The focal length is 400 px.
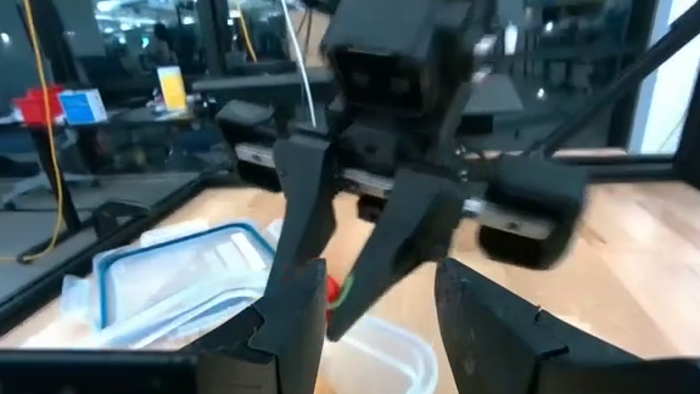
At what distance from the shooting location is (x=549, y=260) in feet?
0.607

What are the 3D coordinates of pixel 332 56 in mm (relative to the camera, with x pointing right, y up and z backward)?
(-7, 58, -163)

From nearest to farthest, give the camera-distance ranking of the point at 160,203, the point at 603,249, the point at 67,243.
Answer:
1. the point at 603,249
2. the point at 160,203
3. the point at 67,243

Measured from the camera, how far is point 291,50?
103.0cm

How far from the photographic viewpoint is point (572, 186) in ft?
0.513

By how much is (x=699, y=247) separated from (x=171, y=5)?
3.576 m

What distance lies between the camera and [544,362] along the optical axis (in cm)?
5.6

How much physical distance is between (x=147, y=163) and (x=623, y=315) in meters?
3.644

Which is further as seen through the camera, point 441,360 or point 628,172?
point 628,172

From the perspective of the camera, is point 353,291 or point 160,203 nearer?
point 353,291

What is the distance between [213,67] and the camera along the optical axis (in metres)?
1.018

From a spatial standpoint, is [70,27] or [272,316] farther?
[70,27]

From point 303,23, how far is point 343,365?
918 mm

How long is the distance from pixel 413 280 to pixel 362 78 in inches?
9.35

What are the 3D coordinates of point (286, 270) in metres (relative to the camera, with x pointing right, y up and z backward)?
(-0.027, -0.031, -0.167)

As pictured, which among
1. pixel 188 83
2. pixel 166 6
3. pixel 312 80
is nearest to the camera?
pixel 312 80

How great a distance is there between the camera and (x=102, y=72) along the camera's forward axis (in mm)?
3289

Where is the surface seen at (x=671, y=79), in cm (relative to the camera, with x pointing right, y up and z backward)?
(194.2, 70.9, -238.9)

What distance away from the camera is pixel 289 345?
0.063 m

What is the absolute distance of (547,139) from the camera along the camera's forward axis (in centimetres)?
55.6

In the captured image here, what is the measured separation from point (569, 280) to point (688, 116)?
13.95 inches

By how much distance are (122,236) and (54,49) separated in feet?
12.003

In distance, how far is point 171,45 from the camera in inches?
125.90
